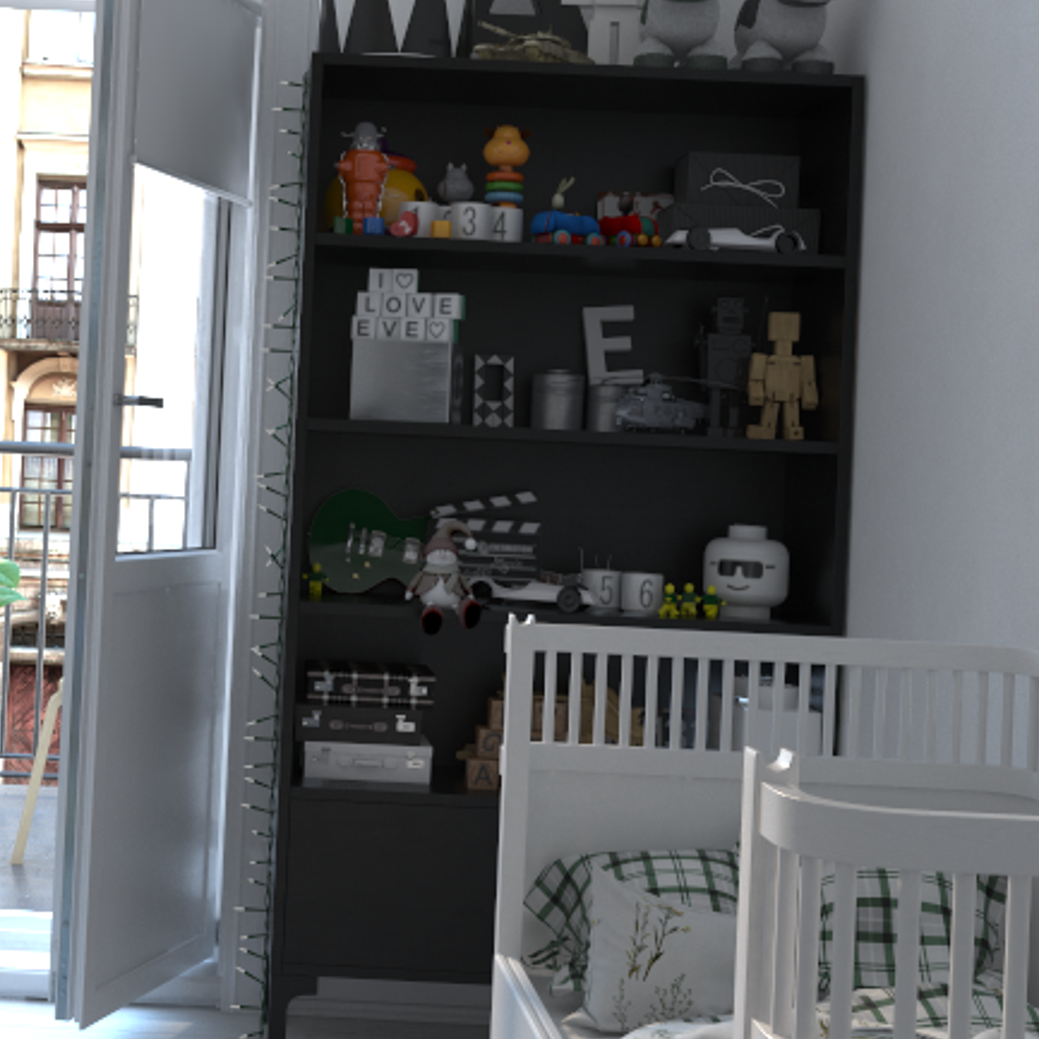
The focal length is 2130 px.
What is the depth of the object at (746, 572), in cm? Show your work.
Edges: (745, 524), (745, 620)
Physical size ≈ 16.5 cm
Apparent size = 620 − 524 = 96 px
Distance from the camera = focal length × physical size ÷ apparent size = 2130 × 16.5 ÷ 96 = 366.1 cm
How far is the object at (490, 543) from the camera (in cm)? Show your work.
Edges: (428, 543), (537, 543)
Physical size ≈ 19.3 cm
Apparent size = 537 − 428 = 109 px
Distance from the camera = focal length × physical size ÷ apparent size = 2130 × 19.3 ÷ 109 = 377.1 cm
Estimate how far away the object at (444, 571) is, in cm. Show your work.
Edges: (446, 521), (468, 628)
Physical size ≈ 17.9 cm
Apparent size = √((468 − 446)² + (628 − 521)²) = 109 px
Distance from the camera = focal length × physical size ÷ apparent size = 2130 × 17.9 ÷ 109 = 349.8 cm
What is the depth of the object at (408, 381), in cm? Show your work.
Edges: (350, 381), (452, 381)
Physical size ≈ 17.3 cm
Apparent size = 452 − 350 = 102 px
Distance from the camera = focal length × physical size ÷ apparent size = 2130 × 17.3 ÷ 102 = 361.3 cm
